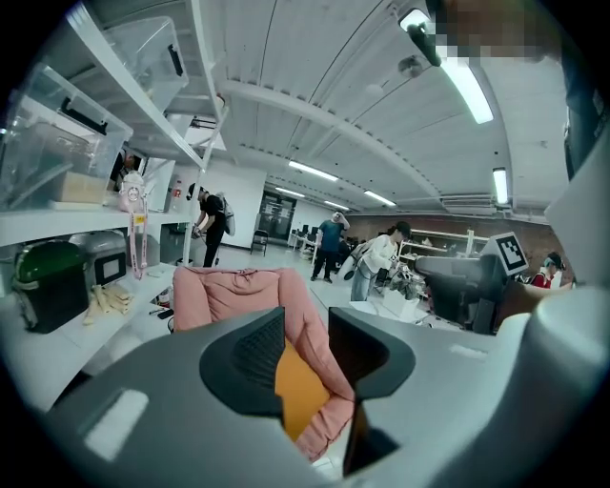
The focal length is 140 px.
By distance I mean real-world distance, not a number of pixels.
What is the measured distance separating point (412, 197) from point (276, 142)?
423.2 cm

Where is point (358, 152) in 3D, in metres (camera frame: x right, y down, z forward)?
(1.050, -1.776, 2.589)

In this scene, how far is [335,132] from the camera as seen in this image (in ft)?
7.098

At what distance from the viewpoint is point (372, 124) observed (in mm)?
1724

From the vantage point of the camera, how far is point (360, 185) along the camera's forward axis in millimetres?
4238

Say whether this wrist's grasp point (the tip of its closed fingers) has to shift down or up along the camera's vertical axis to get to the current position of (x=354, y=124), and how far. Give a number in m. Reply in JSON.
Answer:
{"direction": "up", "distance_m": 1.868}

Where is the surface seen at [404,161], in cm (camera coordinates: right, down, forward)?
(193.2, -155.5, 232.9)

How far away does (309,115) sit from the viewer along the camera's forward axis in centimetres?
164.1

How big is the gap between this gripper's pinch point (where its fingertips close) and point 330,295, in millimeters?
2723

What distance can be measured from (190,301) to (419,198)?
5.083 meters

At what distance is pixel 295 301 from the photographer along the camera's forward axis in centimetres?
72.1

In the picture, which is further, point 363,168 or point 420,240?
point 420,240

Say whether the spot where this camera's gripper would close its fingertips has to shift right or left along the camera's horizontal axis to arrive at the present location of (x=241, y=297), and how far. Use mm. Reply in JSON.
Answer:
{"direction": "left", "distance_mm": 301}

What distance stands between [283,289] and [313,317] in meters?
0.218

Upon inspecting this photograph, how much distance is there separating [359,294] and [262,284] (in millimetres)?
1545

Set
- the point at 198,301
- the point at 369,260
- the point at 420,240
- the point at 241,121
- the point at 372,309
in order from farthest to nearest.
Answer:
the point at 420,240
the point at 241,121
the point at 369,260
the point at 372,309
the point at 198,301

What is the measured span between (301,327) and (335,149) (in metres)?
3.152

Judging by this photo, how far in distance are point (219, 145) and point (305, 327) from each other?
4.228 metres

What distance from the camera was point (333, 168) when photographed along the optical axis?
3580 millimetres

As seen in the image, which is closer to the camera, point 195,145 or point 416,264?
point 416,264

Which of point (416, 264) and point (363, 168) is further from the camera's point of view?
point (363, 168)

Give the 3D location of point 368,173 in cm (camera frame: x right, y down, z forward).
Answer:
(157.9, -170.5, 337.5)

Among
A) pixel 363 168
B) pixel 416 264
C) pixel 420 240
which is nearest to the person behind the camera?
pixel 416 264

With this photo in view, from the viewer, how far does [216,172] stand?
3.816 metres

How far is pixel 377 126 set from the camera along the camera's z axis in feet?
5.660

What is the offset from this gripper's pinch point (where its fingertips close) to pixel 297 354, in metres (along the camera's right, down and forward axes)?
(-0.055, 0.500, 0.471)

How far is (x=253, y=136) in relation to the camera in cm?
269.1
